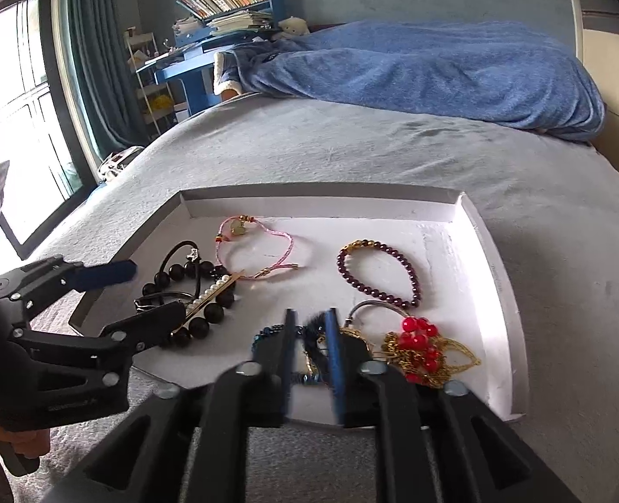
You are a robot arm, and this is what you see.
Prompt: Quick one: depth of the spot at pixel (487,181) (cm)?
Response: 29.5

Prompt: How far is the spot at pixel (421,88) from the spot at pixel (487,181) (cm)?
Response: 51.4

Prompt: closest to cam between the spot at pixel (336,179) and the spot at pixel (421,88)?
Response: spot at pixel (336,179)

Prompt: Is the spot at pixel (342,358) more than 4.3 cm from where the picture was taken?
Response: yes

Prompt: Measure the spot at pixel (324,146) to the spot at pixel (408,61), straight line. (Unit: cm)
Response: 53.2

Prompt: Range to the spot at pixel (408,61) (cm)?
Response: 61.6

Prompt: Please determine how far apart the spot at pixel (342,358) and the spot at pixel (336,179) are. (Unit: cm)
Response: 27.0

